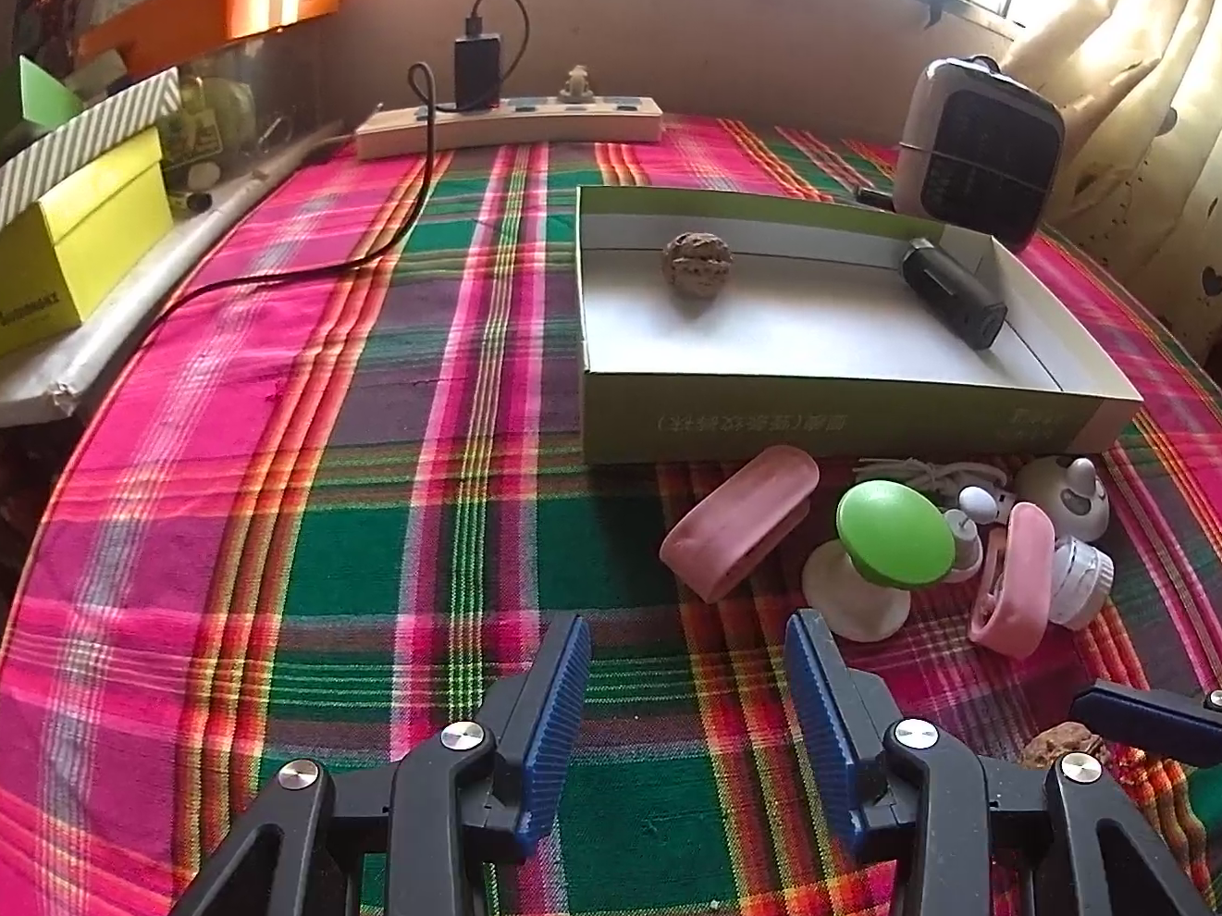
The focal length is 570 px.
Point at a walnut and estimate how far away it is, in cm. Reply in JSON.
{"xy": [697, 264], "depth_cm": 22.5}
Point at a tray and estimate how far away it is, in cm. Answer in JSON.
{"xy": [834, 421], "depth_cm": 17.2}
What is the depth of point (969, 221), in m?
0.334
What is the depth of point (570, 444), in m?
0.179
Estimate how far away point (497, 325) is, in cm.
21.7
